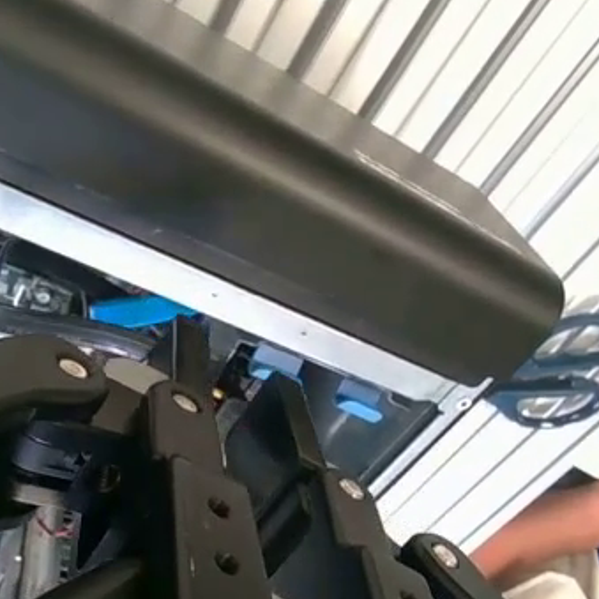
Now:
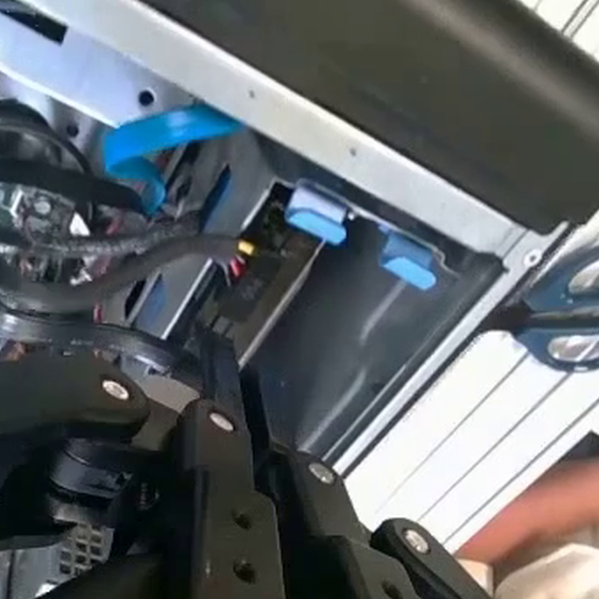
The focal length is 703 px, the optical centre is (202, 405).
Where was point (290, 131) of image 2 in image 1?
[248, 320]
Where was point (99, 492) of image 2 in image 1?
moved
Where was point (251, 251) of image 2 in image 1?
[222, 396]
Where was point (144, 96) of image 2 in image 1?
hidden
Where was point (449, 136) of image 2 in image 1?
[385, 320]
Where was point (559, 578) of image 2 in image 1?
out of view
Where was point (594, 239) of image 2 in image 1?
hidden
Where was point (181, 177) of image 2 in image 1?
hidden
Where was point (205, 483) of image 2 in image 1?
on the gripper
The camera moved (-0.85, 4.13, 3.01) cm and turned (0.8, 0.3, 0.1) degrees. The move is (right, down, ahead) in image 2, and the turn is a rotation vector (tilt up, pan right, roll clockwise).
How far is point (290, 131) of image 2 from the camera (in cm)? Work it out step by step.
In image 1: (248, 320)
Lens distortion: small
Corrected for the turn = (248, 320) rotated by (-0.8, -0.3, -0.1) degrees = (244, 330)
Shift in y = 330 - 131 = 199 px
Pixels from centre = 330 - 405 = -75 px
Depth = (focal length * move down - pixels from centre * move ahead) / shift = (703 * 4.13 - (-75) * 3.01) / 199 = (2903.39 - (-225.75)) / 199 = 3129.14 / 199 = 15.7 cm
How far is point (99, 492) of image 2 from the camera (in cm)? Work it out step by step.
In image 1: it moved, so can't triangulate
Estimated depth: about 11.2 cm
